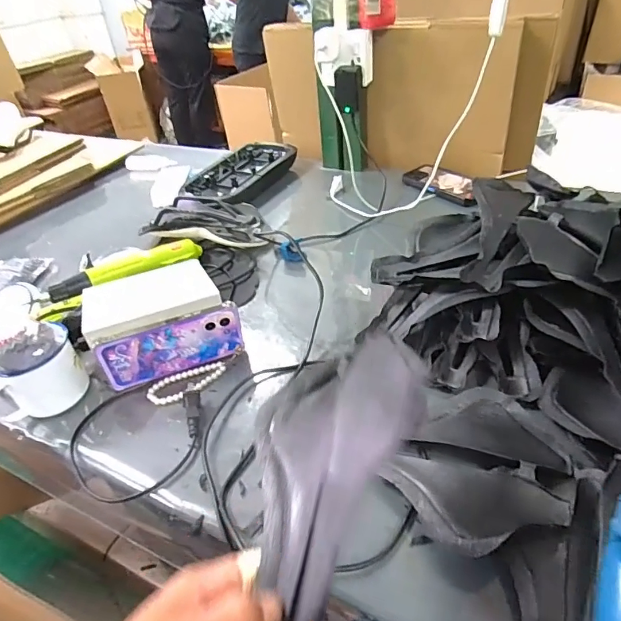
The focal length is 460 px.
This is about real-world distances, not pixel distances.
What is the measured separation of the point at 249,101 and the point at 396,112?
49.86 inches

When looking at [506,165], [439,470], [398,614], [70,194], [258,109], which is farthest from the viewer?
[258,109]

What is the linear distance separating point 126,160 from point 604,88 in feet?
7.35

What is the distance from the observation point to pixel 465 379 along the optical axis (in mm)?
510

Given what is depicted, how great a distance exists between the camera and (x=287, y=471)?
0.964 ft

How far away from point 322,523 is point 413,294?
0.38 m

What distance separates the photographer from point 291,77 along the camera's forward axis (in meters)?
1.00

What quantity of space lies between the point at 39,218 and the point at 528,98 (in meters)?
1.03

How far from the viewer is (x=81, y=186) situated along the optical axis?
41.70 inches

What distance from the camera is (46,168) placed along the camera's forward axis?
3.442 ft

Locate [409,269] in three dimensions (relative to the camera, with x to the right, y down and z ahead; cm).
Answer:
(12.6, -5.2, 58.7)

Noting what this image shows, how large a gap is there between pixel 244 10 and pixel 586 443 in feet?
7.99

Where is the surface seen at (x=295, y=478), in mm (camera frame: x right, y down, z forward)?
(-9, 104, 286)

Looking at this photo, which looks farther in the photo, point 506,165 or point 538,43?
point 506,165

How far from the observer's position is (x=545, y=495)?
0.39 meters

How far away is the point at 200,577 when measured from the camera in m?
0.25

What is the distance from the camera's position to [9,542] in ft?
4.20

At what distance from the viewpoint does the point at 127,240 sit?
1144 mm

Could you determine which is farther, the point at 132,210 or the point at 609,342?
the point at 132,210

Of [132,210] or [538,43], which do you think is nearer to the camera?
[538,43]

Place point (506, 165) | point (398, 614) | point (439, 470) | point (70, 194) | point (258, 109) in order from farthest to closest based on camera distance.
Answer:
point (258, 109)
point (70, 194)
point (506, 165)
point (439, 470)
point (398, 614)

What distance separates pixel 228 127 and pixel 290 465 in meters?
2.04

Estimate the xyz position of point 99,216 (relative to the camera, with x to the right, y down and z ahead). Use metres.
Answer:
(-0.501, -0.224, 1.093)
